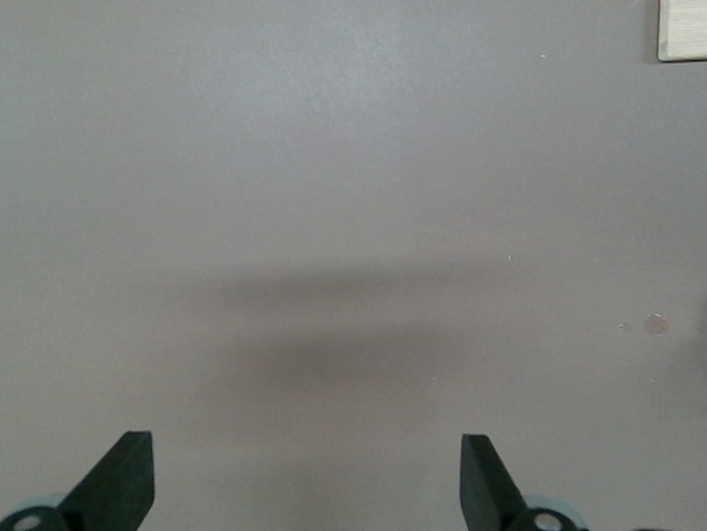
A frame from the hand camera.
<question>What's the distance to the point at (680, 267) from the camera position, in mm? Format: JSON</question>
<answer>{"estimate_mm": 549}</answer>
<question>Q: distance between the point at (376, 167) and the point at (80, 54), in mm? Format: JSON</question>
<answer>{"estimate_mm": 309}</answer>
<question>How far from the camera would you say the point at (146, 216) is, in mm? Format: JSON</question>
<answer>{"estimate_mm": 526}</answer>
